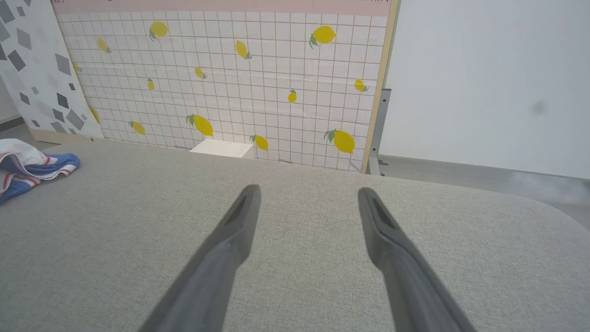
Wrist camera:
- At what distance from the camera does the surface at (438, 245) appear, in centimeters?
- 29.4 cm or so.
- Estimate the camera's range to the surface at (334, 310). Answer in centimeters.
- Somewhere near 22.4 cm.
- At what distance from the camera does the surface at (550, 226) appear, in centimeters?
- Its depth is about 33.7 cm.
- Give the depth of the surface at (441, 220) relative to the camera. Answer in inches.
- Somewhere near 13.2 in.
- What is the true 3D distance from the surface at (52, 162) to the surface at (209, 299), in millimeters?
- Just about 511 mm.
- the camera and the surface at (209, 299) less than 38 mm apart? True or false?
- false
